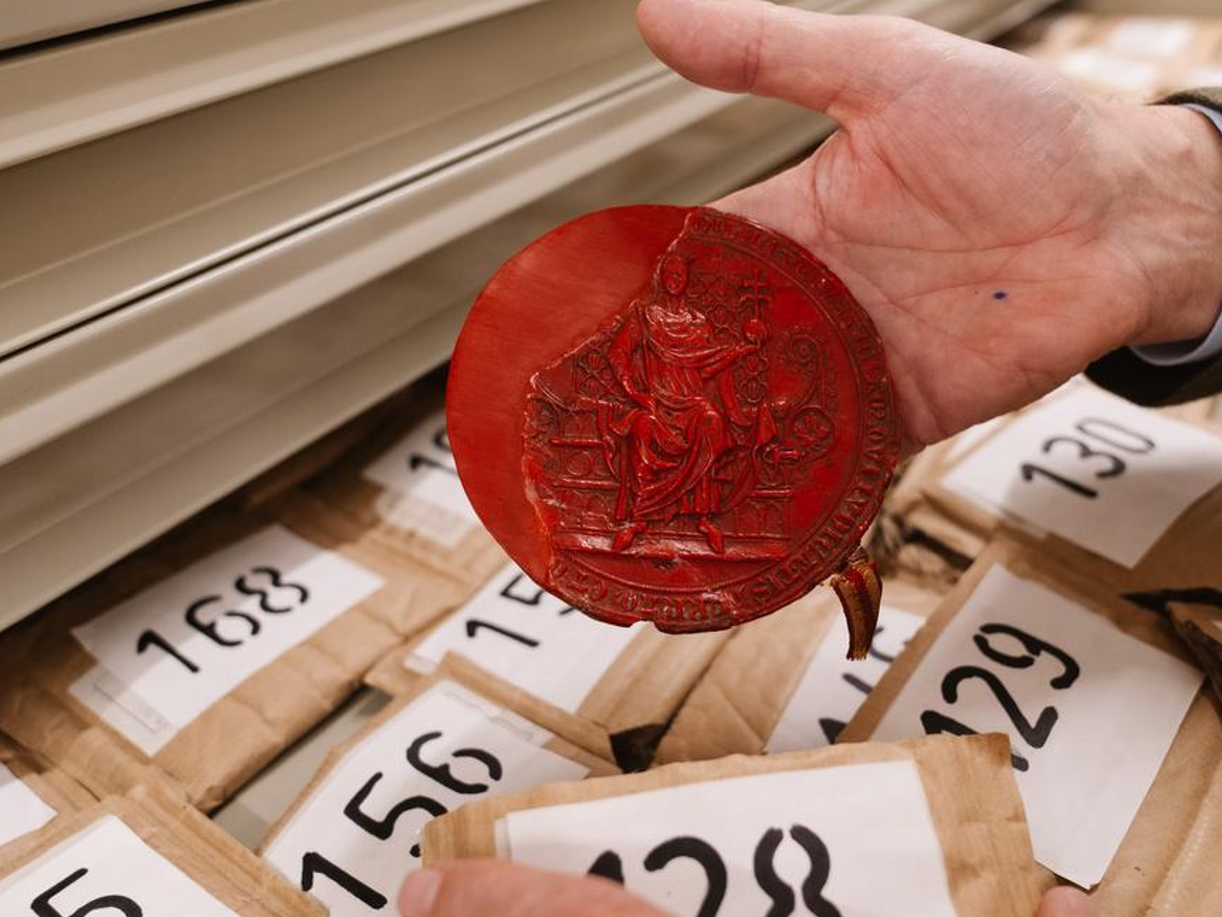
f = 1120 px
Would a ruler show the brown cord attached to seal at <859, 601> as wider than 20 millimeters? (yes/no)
No
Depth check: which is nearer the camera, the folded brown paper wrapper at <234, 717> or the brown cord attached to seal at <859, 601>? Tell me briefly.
That would be the brown cord attached to seal.
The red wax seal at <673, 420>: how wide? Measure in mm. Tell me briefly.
About 113 millimeters.
